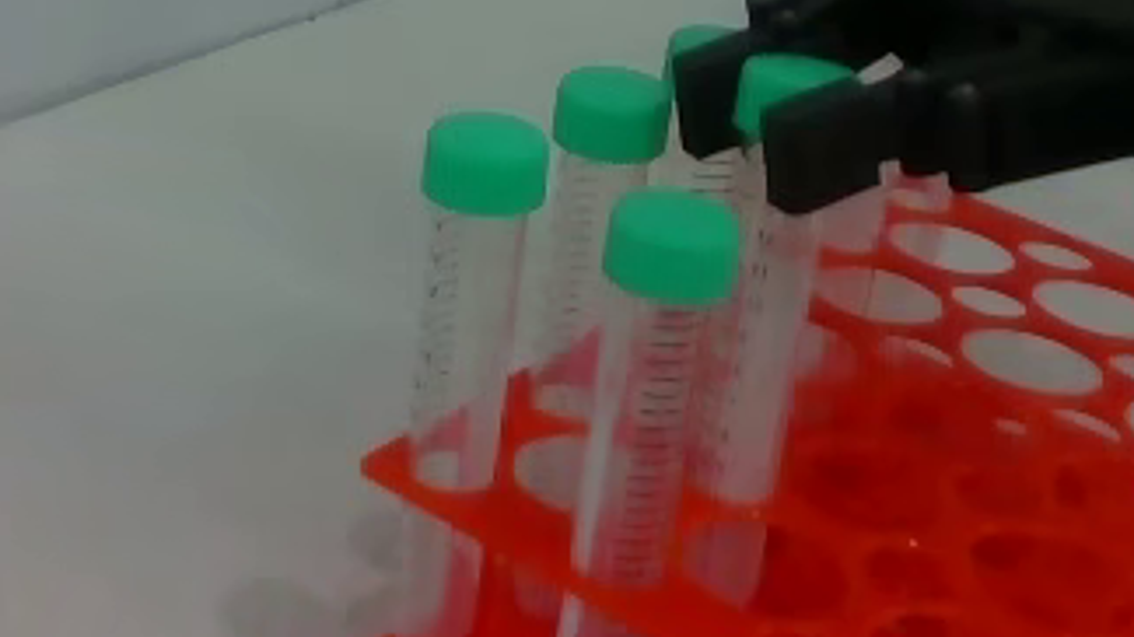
> Grasp planning: width of the cap near (673, 239)? Use m. Format: JSON
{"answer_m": 0.019}
> Give me the depth of the cap near (673, 239). Use m. Format: JSON
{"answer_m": 0.317}
> Depth reading at the test tube near (484, 169)? Use m. Format: JSON
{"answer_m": 0.336}
